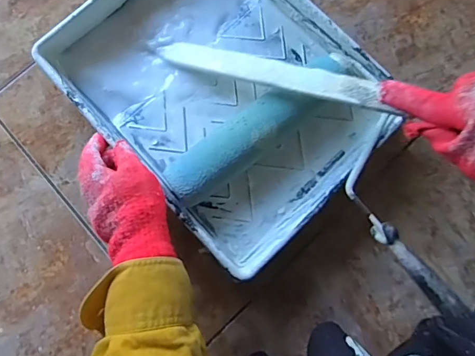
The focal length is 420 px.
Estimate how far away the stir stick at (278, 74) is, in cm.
45.1
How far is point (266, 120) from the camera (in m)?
0.399
